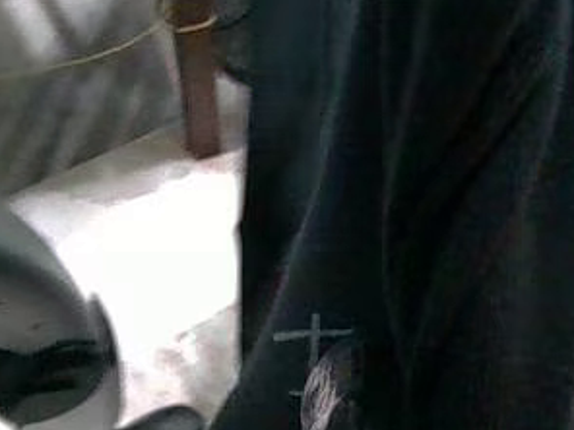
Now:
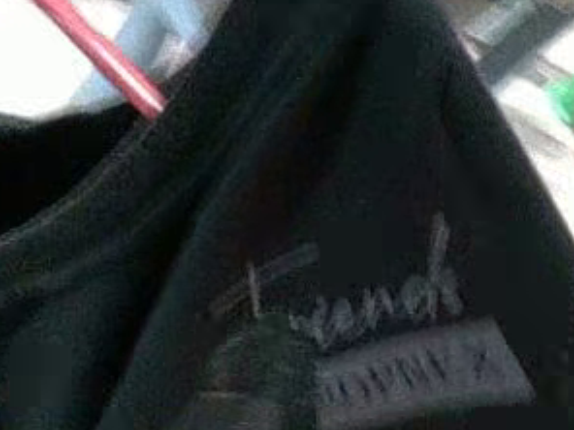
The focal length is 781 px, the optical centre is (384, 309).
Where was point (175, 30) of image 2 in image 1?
hidden
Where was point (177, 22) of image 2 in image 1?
hidden
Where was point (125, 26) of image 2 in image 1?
hidden
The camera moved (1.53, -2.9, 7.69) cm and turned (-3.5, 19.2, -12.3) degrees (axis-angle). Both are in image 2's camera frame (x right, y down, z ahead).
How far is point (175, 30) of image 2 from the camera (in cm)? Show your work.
Match in image 1: hidden, so can't triangulate
Depth by eye ≈ 76.0 cm
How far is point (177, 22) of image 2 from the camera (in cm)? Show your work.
Match in image 1: hidden, so can't triangulate
Depth by eye ≈ 73.7 cm
